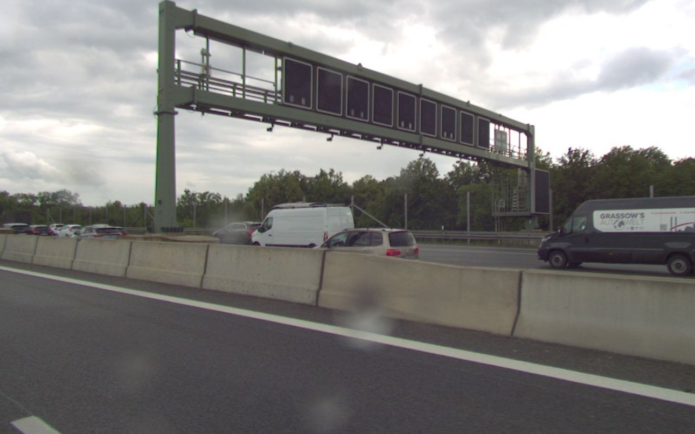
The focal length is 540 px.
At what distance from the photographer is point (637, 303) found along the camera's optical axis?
18.6 ft

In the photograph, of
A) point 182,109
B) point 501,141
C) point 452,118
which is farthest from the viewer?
point 501,141

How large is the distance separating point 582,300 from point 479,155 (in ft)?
86.5

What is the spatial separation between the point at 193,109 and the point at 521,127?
23.7m

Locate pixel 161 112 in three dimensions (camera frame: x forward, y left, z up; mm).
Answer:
(17356, 5873, 3235)

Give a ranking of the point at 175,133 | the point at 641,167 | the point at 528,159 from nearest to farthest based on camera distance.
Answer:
the point at 175,133 < the point at 528,159 < the point at 641,167

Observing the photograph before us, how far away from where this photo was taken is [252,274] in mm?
10161

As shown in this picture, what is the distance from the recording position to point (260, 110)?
1995 cm

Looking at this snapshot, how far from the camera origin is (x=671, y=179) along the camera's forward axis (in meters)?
60.9

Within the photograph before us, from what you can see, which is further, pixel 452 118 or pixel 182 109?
pixel 452 118

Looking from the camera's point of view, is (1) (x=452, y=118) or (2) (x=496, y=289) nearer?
(2) (x=496, y=289)

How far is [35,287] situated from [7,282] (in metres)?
1.44

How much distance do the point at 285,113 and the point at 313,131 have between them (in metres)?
3.40

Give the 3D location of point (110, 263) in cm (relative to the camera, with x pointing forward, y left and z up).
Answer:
(1445, 621, -117)

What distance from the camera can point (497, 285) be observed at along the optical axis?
6.79m

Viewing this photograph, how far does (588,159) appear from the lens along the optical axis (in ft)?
218

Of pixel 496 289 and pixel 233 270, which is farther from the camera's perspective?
pixel 233 270

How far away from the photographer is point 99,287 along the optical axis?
1198 cm

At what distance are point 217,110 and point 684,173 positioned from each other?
5882 centimetres

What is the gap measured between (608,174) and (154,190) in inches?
2286

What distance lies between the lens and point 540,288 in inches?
252

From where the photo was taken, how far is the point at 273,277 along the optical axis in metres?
9.73

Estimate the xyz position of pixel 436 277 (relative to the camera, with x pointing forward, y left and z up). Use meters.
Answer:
(7.43, -1.24, -0.82)
